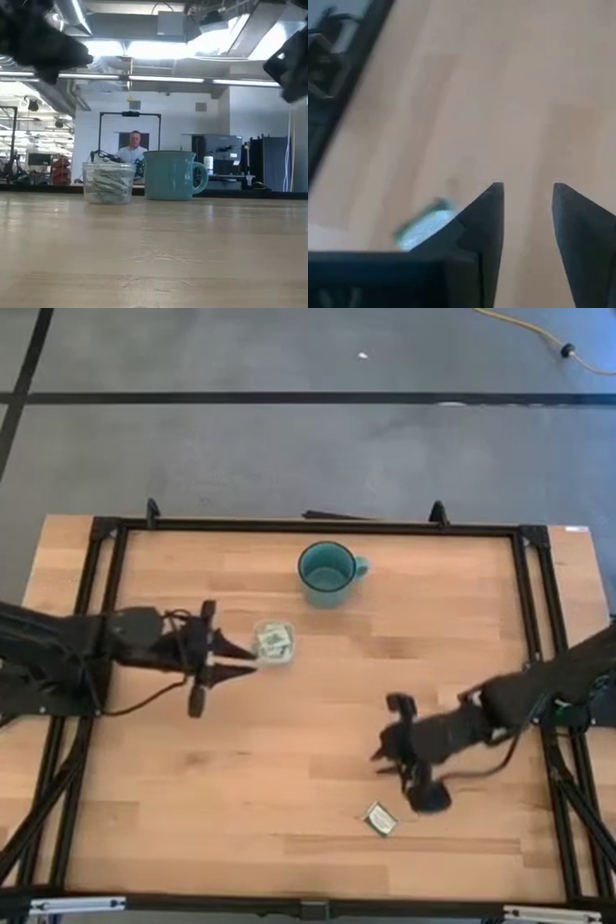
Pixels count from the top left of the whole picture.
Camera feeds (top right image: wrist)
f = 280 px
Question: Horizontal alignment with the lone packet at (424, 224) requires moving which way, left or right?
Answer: Left

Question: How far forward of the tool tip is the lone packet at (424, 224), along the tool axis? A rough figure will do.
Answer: 8 centimetres

